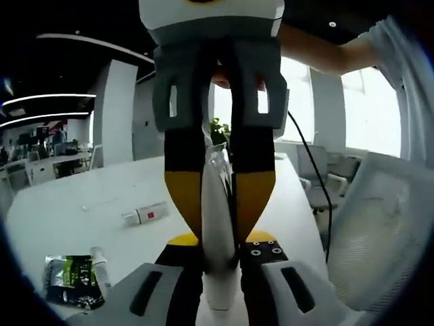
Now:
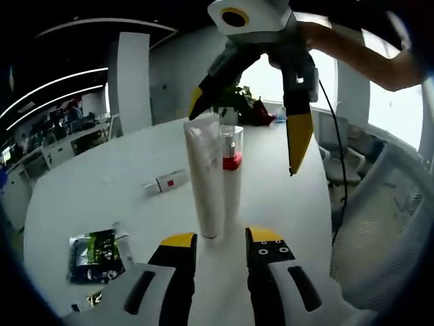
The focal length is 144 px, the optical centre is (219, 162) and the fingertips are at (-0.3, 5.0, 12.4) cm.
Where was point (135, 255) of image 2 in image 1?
[113, 282]
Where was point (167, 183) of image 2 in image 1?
[147, 214]
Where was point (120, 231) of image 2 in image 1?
[98, 257]
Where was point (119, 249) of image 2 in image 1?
[97, 275]
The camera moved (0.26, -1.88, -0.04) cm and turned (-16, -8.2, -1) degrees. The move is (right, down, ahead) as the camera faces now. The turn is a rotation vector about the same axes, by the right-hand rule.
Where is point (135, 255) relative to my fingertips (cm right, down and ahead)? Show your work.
Same point in image 1: (113, 282)
Lens distortion: too large to triangulate
Estimated depth ≈ 16.7 cm
Right of the camera ≈ -13.7 cm
Down from the camera ≈ 15.0 cm
Offset = (right, down, depth) − fingertips = (-13.7, 15.0, 16.7) − (-0.3, 5.0, 12.4) = (-13.4, 10.0, 4.3) cm
Is that point where the fingertips would close? no
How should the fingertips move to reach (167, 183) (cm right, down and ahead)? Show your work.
Same point in image 1: (147, 214)
Lens distortion: too large to triangulate
Estimated depth ≈ 32.8 cm
Right of the camera ≈ -12.5 cm
Down from the camera ≈ 4.8 cm
Offset = (right, down, depth) − fingertips = (-12.5, 4.8, 32.8) − (-0.3, 5.0, 12.4) = (-12.2, -0.2, 20.4) cm
Is that point where the fingertips would close? no
